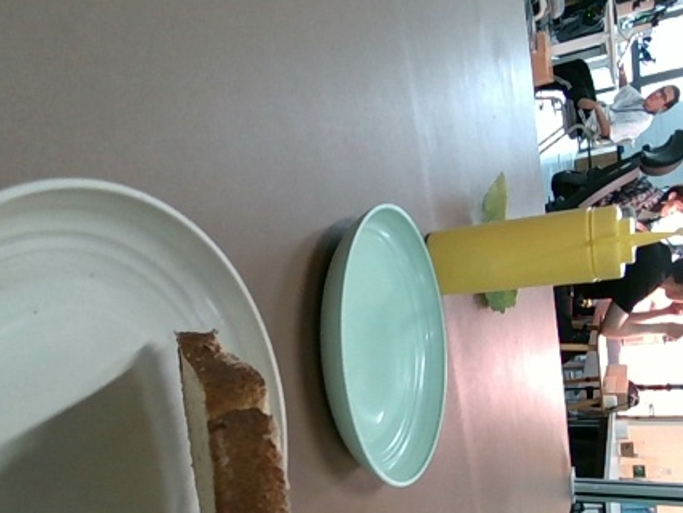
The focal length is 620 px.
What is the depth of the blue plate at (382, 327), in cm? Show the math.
Actual size ≈ 19.4 cm
Edge pixels: (383, 206), (383, 480)
Size in pixels = 480 - 206 = 274 px
Distance = focal length · actual size / size in pixels = 620 · 19.4 / 274 = 43.9 cm
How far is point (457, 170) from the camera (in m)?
0.720
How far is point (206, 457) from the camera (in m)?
0.164
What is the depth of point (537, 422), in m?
1.101
